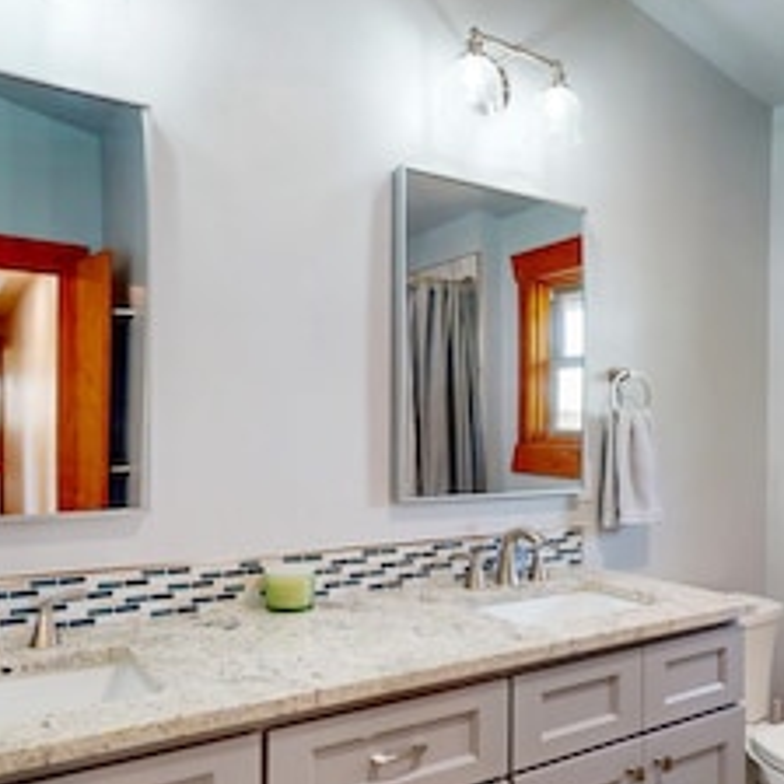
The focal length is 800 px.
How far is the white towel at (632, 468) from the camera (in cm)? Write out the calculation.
Opposite edges: (621, 408), (629, 527)
Actual size ≈ 34.6 cm
Size in pixels = √((629 − 621)² + (527 − 408)²) = 119 px
Distance from the camera = focal length × actual size ÷ size in pixels = 800 × 34.6 ÷ 119 = 232.6 cm
